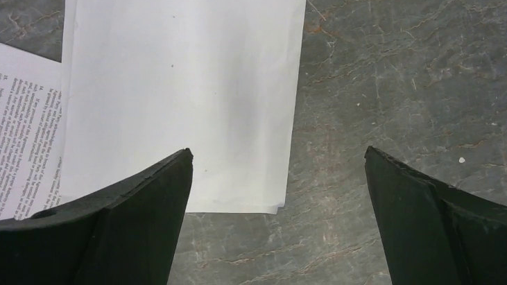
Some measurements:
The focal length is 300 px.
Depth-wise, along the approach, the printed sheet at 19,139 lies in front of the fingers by 80mm.
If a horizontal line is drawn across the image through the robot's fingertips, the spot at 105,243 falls below it.
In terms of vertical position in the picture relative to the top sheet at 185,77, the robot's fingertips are further down.
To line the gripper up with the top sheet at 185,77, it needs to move 91mm to the left.
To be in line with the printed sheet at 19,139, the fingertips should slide 240mm to the left.
